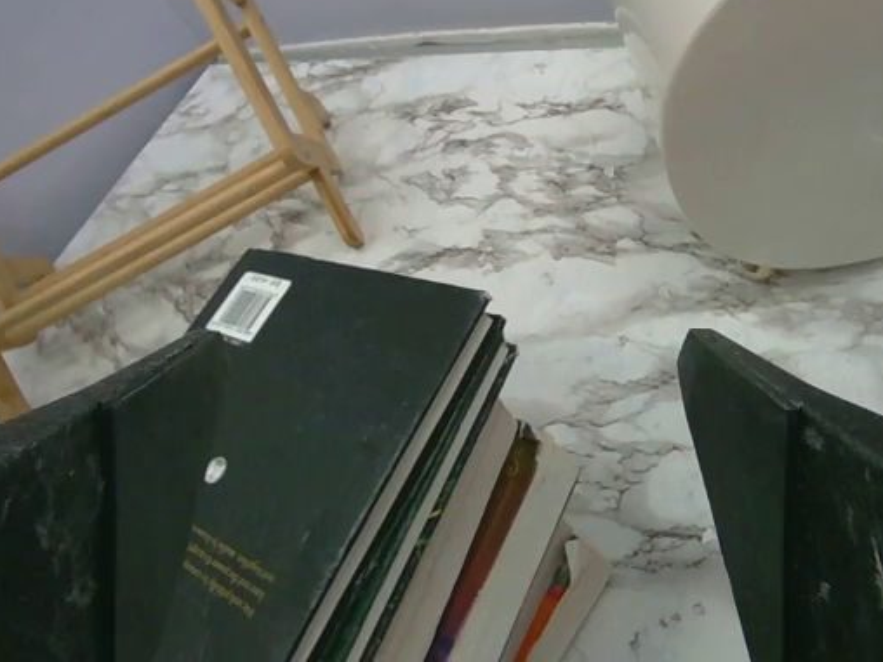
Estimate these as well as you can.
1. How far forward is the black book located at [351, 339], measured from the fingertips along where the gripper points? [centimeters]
around 7.4 centimeters
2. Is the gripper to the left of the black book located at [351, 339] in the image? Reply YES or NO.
NO
